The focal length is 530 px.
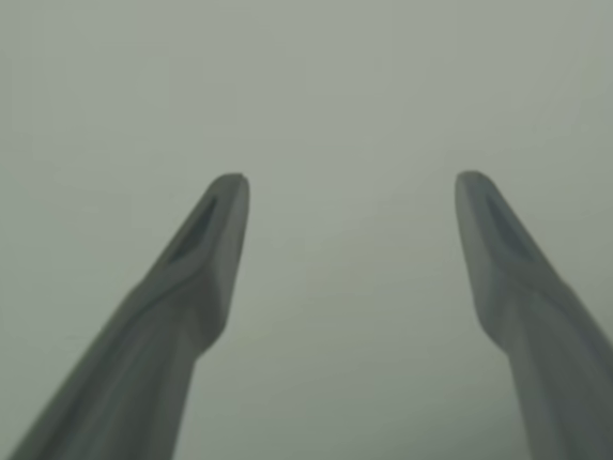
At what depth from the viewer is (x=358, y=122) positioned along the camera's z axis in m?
0.470

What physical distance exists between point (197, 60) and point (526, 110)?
316mm

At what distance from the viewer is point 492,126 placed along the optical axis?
0.489 m

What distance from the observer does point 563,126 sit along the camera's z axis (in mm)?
500

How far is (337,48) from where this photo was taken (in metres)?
0.448

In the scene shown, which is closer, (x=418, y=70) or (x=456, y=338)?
(x=418, y=70)

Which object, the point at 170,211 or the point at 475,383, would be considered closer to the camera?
the point at 170,211

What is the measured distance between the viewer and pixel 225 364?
1.702ft

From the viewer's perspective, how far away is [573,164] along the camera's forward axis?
0.513 meters

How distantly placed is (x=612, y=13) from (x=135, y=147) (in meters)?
0.478

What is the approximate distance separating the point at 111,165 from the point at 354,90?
0.216 meters

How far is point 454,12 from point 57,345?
18.12 inches

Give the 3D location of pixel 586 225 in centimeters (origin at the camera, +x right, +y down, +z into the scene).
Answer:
(30.1, -0.3, 53.6)

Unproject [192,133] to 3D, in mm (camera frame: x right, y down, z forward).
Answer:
(-97, -83, 453)

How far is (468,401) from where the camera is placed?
0.574 meters

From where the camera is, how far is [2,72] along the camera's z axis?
0.420m

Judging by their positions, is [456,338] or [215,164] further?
[456,338]

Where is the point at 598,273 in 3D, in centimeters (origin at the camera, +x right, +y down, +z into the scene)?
(32.3, 5.0, 55.5)

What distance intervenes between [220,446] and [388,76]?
0.387 meters

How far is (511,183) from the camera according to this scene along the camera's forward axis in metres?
0.509

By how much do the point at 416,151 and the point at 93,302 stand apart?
1.034 feet
